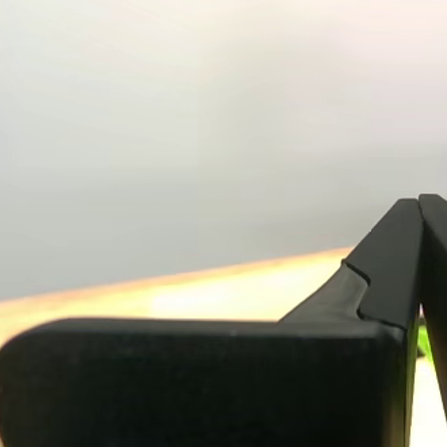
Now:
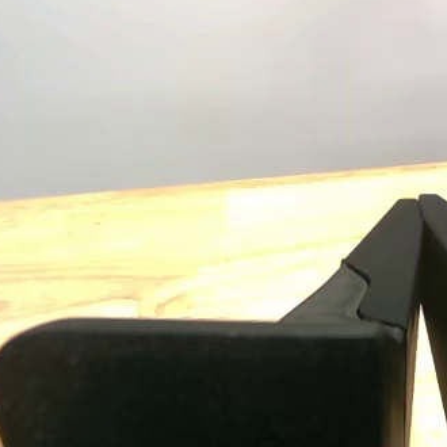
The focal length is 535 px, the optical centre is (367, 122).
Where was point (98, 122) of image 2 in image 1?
[12, 206]
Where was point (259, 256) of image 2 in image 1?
hidden
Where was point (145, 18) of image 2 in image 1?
[67, 97]
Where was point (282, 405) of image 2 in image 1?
on the gripper
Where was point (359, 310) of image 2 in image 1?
on the gripper
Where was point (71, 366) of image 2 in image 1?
on the gripper
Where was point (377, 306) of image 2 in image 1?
on the gripper
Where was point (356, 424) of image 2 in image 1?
on the gripper
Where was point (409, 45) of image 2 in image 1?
[338, 116]
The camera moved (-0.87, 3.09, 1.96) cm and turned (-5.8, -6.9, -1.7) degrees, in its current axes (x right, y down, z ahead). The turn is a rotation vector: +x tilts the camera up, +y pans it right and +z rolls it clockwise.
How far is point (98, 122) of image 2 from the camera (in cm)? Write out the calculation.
In image 1: (12, 206)
Lens distortion: small
With the camera's turn undone = (12, 206) rotated by (5.8, 6.9, 1.7) degrees = (100, 139)
Shift in y = 139 - 122 = 17 px
Pixels from centre = 139 - 122 = 17 px
Depth = (focal length · move down - pixels from centre · move ahead) / shift = (535 · 3.09 - 17 · 1.96) / 17 = (1653.15 - 33.32) / 17 = 1619.83 / 17 = 95.3 cm
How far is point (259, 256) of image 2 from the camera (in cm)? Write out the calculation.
In image 1: hidden, so can't triangulate
Depth by eye ≈ 39.0 cm
